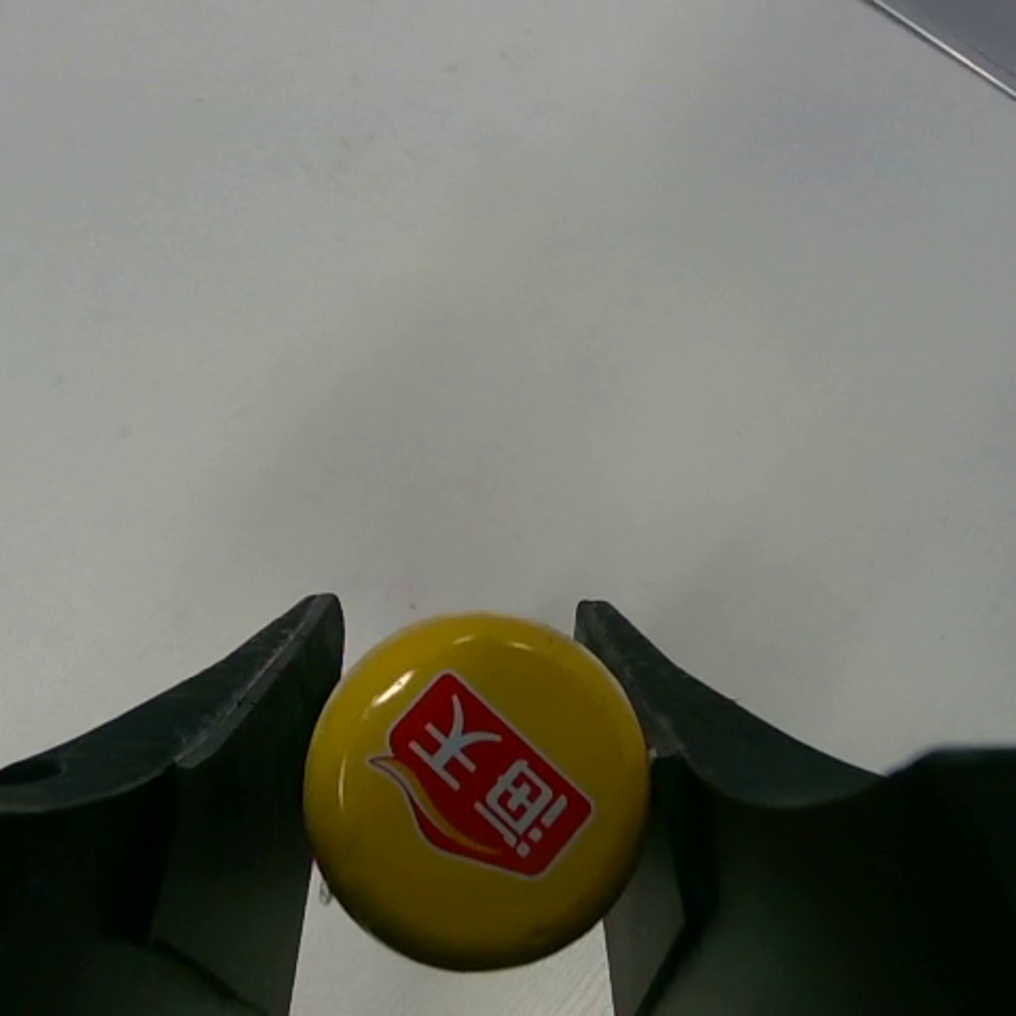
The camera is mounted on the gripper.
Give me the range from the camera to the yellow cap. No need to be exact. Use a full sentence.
From the viewpoint of this photo, the yellow cap is 8 cm away.
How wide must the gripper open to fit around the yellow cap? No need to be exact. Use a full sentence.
To fit around the yellow cap, the fingers should spread 3 cm.
